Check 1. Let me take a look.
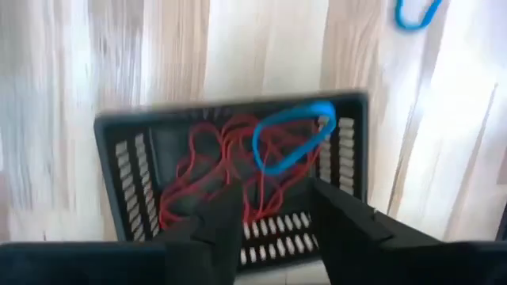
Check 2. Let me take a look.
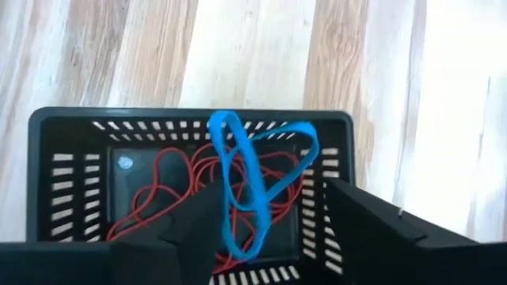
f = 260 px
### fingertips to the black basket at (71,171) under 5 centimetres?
no

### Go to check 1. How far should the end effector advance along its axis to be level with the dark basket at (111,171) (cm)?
roughly 2.8 centimetres

